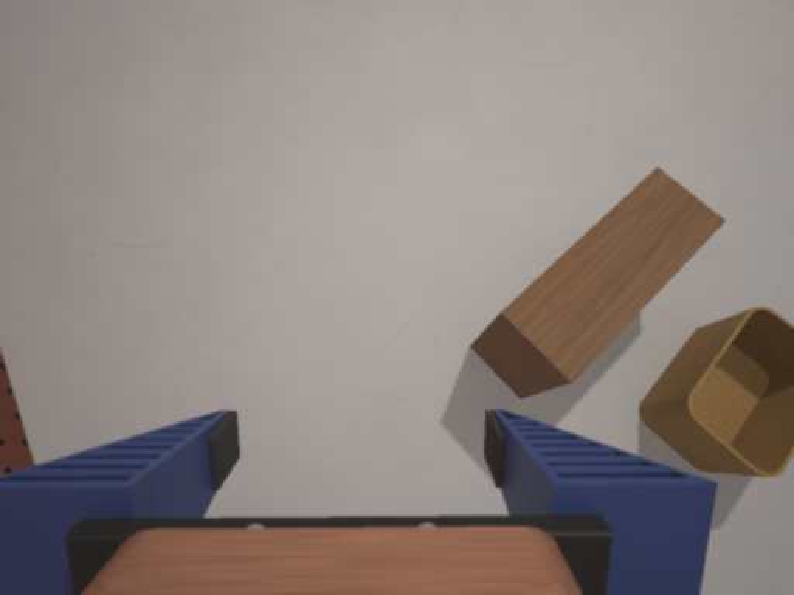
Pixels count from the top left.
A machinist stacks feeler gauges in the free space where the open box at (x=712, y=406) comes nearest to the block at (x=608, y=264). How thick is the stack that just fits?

around 0.05 metres

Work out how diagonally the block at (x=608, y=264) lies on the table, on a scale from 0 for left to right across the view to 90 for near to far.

around 42 deg

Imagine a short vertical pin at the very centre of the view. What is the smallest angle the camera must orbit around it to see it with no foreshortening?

around 71 deg

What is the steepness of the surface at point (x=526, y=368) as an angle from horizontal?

around 90 deg

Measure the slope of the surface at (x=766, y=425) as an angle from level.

around 90 deg

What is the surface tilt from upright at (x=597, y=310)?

around 90 deg

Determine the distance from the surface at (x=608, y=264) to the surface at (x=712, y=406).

around 0.13 metres

